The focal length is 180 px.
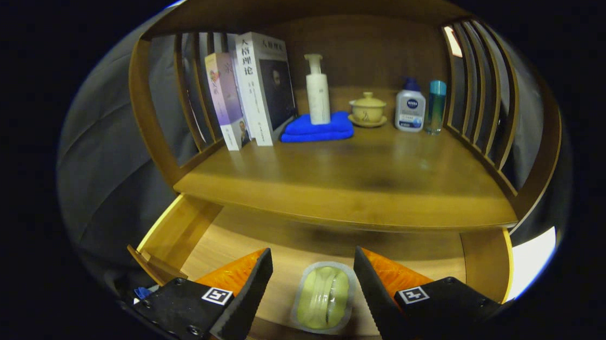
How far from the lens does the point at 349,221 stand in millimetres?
154

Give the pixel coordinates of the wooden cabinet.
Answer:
[152,121]

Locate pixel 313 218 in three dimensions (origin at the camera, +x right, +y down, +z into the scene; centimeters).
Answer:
(1.0, 5.5, 16.7)

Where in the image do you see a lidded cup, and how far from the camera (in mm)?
[367,110], 320 mm

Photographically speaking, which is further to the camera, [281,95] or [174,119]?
[174,119]

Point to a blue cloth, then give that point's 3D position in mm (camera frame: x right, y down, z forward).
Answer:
(317,129), at (26, -86, 316)

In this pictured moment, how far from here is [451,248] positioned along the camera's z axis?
179 millimetres

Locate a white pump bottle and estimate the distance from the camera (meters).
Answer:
(317,91), 0.318 meters

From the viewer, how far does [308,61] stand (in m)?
0.29

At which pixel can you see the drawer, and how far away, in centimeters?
(182, 229), 24.6 centimeters

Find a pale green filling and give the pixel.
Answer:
(323,298)

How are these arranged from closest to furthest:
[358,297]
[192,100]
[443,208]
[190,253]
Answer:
1. [443,208]
2. [358,297]
3. [190,253]
4. [192,100]

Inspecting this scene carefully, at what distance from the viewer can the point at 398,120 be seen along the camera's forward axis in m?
0.32

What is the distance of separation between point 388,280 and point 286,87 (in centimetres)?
41.7

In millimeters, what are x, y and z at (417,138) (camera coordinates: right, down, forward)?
(220, -74, 289)

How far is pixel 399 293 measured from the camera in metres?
0.06

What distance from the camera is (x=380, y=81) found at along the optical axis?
0.35m

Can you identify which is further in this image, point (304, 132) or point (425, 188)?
point (304, 132)

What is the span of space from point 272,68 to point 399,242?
423mm

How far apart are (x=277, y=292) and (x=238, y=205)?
0.15 metres

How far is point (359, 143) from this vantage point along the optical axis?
29.3 centimetres

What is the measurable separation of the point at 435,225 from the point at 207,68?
0.43 metres

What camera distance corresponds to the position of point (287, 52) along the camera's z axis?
1.191ft
